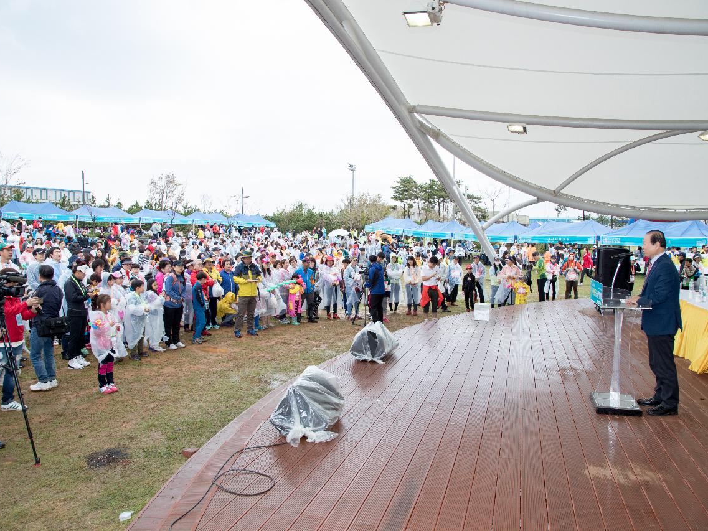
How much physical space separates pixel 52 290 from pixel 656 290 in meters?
8.18

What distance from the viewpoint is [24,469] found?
472 cm

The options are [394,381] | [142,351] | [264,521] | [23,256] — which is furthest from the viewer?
[23,256]

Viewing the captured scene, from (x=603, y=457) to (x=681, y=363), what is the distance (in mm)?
4292

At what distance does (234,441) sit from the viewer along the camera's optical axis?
4.16 meters

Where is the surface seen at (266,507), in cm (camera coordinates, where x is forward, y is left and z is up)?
(309, 60, -167)

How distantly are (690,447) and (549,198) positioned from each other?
7.55m

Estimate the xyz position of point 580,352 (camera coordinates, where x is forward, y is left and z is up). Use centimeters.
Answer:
(732, -375, -144)

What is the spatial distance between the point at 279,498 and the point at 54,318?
4441 mm

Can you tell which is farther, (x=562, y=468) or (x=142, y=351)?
(x=142, y=351)

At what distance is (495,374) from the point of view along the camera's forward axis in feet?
20.0

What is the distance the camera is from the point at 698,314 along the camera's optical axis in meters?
6.79

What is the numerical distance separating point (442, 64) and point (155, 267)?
8932 millimetres

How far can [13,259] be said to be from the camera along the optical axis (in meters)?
15.0

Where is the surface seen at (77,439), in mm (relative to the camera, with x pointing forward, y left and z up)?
(5385, 3308, -2088)

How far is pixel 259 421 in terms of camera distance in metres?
4.57

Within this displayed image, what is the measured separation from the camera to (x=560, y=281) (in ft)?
76.6

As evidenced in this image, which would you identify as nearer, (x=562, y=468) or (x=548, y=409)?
(x=562, y=468)

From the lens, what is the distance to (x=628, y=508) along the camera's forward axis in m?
3.02

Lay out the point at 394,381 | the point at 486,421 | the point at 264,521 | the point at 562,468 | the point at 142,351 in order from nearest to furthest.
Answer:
the point at 264,521 → the point at 562,468 → the point at 486,421 → the point at 394,381 → the point at 142,351

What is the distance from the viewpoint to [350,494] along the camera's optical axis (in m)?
3.22

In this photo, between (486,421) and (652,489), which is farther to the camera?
(486,421)

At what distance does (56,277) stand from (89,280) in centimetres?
284
